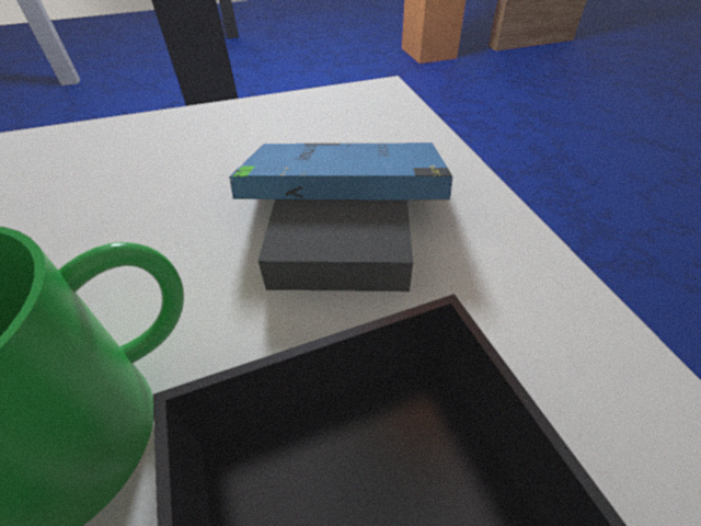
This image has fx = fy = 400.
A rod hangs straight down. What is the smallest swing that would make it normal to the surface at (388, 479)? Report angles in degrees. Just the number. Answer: 0
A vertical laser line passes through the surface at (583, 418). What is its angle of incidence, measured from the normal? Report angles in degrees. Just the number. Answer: 0
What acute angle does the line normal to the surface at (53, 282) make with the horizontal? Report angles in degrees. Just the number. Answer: 0
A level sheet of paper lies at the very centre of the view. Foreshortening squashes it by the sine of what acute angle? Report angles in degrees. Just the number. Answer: 46
